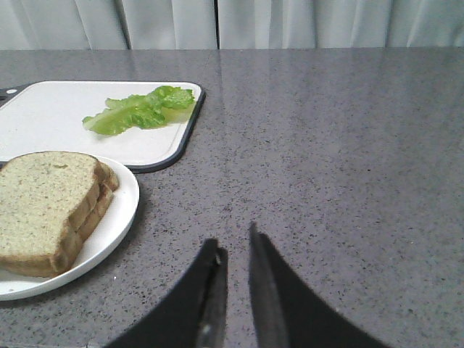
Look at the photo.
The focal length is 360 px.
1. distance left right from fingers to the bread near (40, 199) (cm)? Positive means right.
-17.3
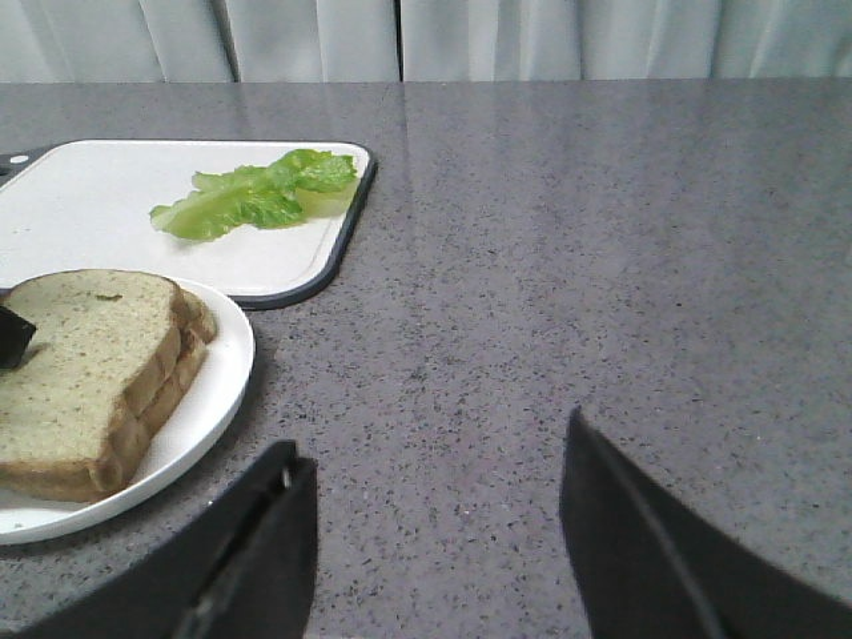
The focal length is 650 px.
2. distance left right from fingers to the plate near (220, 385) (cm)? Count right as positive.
-11.0
